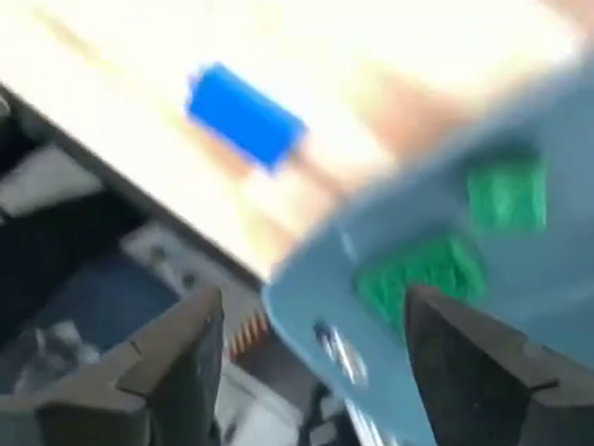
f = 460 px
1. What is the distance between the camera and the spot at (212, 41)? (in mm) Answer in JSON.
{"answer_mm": 249}
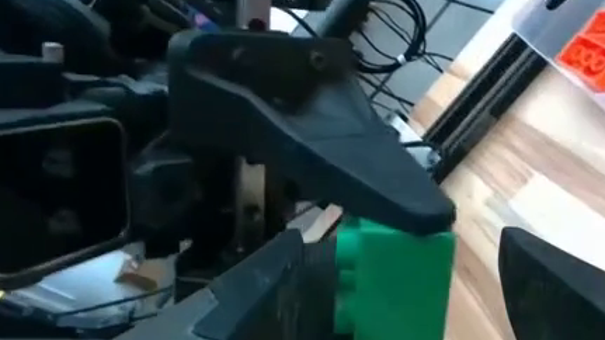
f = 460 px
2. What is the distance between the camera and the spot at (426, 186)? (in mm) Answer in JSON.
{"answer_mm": 98}
